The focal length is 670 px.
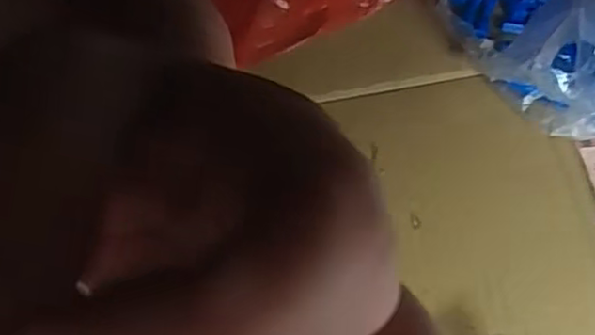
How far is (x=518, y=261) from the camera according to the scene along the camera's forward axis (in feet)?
1.086

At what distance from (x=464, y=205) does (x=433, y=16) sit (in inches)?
4.68

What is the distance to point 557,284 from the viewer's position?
12.75 inches

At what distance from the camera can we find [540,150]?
0.353 meters

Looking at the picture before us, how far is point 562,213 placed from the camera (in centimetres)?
33.9

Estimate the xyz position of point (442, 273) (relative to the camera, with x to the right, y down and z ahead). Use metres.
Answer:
(0.073, 0.053, 0.331)

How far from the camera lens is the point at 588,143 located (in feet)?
1.182

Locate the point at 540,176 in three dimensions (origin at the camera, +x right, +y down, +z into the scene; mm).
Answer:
(129, 5, 348)

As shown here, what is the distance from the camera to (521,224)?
339mm

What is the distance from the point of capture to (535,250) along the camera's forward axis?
1.093 ft

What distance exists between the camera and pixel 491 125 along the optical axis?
0.363 meters

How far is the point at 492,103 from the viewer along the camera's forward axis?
0.369 m

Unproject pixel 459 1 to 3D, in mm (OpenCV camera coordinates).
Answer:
(98, -99, 397)

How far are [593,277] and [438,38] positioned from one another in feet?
0.523
